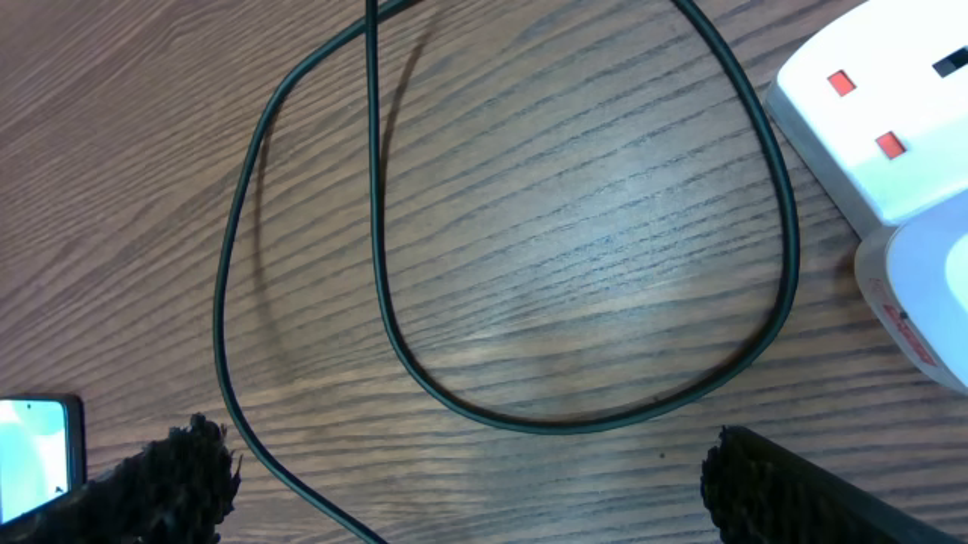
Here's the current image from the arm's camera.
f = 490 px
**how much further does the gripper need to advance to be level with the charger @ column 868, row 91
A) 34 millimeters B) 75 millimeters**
B

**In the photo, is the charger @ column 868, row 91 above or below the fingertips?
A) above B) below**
A

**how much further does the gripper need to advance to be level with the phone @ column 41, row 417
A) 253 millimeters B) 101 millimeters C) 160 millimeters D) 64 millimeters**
C

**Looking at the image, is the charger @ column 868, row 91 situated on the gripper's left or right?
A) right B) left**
A

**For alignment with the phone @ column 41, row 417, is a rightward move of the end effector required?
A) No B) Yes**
A

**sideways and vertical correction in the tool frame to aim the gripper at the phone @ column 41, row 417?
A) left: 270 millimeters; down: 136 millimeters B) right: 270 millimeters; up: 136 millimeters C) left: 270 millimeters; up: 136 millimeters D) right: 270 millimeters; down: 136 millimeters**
A

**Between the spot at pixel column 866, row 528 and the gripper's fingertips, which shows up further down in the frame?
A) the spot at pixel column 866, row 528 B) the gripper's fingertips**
A

